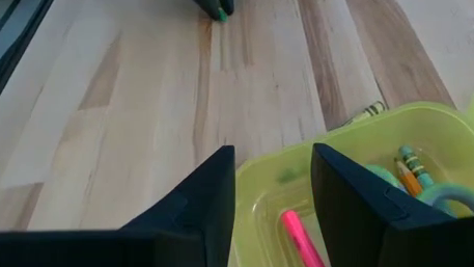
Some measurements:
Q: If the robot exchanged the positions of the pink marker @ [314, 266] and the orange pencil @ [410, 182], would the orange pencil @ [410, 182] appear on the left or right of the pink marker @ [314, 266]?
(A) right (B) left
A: (B) left
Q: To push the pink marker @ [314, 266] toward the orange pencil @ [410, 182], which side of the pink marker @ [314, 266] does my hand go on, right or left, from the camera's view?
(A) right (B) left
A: (B) left
